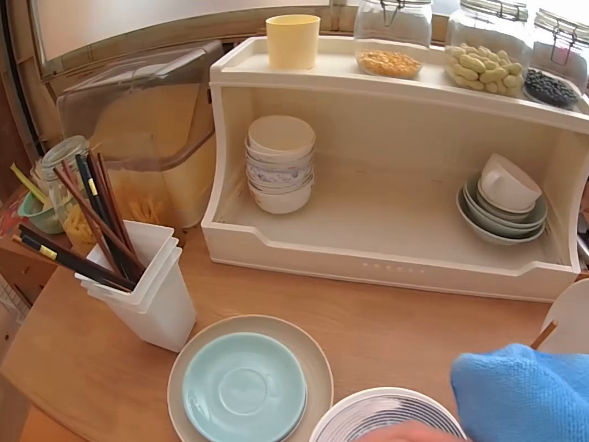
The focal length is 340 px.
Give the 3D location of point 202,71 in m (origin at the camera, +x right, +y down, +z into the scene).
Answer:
(-0.168, -0.257, 0.540)

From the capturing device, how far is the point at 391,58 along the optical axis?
16.95 inches

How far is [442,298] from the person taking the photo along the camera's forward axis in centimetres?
42.9

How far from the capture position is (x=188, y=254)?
0.567 m

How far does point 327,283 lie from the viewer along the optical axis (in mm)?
481

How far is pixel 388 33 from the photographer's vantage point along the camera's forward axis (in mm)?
391

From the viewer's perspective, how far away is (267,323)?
410 mm

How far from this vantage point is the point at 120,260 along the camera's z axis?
1.258 feet

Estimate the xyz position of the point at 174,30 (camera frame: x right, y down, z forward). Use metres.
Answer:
(-0.262, -0.388, 0.594)

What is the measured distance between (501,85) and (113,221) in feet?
1.703

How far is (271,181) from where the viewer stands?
528mm

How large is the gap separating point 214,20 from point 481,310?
2.241ft

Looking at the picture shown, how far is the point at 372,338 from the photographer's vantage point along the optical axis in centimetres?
40.1

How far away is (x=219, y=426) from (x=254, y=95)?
548 millimetres

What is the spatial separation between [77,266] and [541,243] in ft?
2.178

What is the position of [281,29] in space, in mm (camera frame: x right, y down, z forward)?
(-29, -262, 419)
